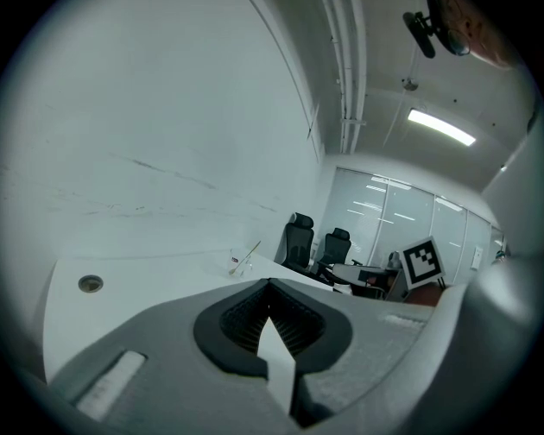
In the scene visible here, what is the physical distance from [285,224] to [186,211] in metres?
1.16

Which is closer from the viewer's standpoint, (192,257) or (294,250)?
(192,257)

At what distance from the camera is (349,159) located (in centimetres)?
238.4

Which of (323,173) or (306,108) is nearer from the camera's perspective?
(306,108)

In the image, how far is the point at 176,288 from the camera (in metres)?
0.30

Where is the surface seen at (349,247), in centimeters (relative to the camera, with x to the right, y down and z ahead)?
(141.5, 55.2, 216.0)

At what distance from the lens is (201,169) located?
1.538 ft

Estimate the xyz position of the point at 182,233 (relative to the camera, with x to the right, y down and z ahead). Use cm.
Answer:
(-36.4, 6.7, 46.9)

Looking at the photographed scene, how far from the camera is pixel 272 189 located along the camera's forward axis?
1021mm

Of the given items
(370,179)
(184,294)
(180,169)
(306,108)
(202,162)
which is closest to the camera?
(184,294)

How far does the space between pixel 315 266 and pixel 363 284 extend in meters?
2.37

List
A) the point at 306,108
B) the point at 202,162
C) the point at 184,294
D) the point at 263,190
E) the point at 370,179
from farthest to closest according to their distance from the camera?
the point at 370,179 > the point at 306,108 > the point at 263,190 > the point at 202,162 > the point at 184,294

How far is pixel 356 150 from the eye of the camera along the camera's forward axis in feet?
7.66

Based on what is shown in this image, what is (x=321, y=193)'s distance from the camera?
8.331 ft

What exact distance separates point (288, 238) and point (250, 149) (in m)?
1.10

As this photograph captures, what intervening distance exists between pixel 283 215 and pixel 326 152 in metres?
2.15

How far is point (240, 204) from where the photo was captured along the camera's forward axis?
0.74 metres

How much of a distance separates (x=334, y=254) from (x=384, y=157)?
229.6 centimetres

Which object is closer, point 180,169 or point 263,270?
point 180,169

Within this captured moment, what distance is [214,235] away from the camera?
62.7 cm

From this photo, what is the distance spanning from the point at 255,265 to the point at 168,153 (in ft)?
2.04

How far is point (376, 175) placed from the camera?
215.6 cm

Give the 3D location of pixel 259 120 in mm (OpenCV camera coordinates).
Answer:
(-73, -568, 651)
